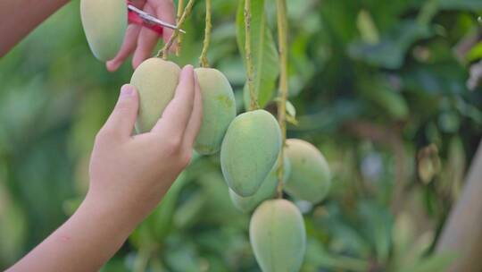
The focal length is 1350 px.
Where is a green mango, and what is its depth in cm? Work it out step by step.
Pixel: (250, 150)
Edge pixels: (237, 194), (261, 110)
Size in the image = sqrt((261 - 237)**2 + (194 - 110)**2) = 87 px
Real size ~ 10.2 cm
Depth = focal length * real size / size in the image = 1350 * 10.2 / 87 = 158.3 cm
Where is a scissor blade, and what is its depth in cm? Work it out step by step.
Pixel: (153, 19)
Edge pixels: (128, 7), (185, 33)
Size in the image = sqrt((185 - 128)**2 + (33 - 7)**2) = 63 px
Real size ~ 7.6 cm
Depth = focal length * real size / size in the image = 1350 * 7.6 / 63 = 162.9 cm
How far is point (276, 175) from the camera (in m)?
1.789
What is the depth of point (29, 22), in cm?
191.8
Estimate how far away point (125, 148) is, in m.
1.539
